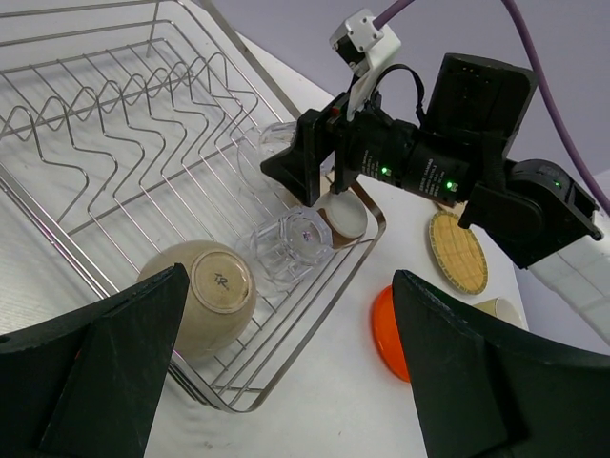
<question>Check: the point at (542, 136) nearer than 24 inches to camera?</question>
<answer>no</answer>
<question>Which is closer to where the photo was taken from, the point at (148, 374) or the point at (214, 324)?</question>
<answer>the point at (148, 374)</answer>
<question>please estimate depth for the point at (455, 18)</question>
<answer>23.5 inches</answer>
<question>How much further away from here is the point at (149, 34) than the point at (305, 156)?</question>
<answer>6.8 inches</answer>
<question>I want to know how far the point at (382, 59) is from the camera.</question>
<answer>11.8 inches</answer>
